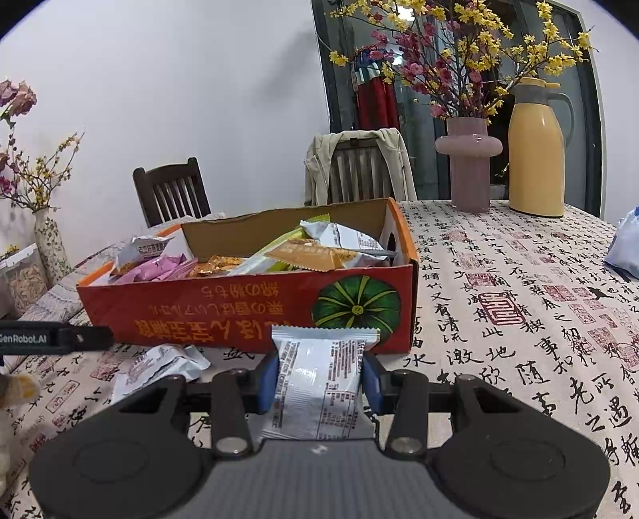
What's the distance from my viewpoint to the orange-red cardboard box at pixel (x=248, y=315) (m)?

Approx. 0.21 metres.

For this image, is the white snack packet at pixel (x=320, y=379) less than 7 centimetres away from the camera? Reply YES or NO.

NO.

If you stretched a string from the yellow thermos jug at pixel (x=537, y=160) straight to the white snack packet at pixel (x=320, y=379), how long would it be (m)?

Approx. 0.63 metres.

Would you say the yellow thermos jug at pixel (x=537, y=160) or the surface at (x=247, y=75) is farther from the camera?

The surface at (x=247, y=75).

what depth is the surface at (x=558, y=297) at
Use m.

Approx. 0.23 metres.

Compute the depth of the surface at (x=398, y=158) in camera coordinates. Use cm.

Approx. 126 centimetres.

